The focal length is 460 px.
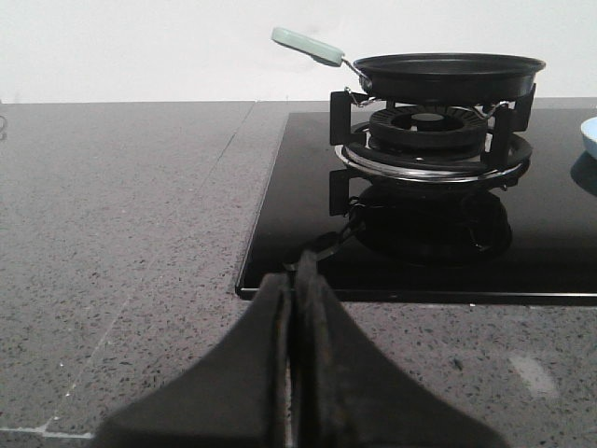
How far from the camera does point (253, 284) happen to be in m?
0.260

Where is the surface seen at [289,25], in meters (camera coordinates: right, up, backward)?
(-0.014, 0.260, -0.672)

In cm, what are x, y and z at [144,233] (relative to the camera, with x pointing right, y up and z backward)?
(-11.0, -2.2, -32.5)

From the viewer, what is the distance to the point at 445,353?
0.691 ft

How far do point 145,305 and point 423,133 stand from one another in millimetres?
270

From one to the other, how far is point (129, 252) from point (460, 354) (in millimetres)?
209

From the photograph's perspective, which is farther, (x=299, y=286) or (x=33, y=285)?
(x=33, y=285)

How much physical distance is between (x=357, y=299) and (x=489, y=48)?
1.857ft

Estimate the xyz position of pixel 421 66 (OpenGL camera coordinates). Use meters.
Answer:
(0.129, 0.144, -0.486)

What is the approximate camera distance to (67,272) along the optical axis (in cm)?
28.1

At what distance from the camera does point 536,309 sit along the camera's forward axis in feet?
0.779

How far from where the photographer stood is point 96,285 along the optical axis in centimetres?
26.8

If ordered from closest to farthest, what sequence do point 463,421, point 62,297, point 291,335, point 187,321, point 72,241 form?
point 463,421 → point 291,335 → point 187,321 → point 62,297 → point 72,241

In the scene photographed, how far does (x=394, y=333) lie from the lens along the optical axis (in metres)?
0.223

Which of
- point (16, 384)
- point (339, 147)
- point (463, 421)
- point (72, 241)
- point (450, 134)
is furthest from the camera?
point (339, 147)

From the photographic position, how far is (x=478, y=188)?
37.0 centimetres

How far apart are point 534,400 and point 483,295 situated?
0.218ft

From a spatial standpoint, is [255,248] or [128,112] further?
[128,112]

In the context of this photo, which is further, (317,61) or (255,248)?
(317,61)

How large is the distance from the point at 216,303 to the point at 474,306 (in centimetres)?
13.7

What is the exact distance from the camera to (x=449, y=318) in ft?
0.762

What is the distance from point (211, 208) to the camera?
36.2 centimetres
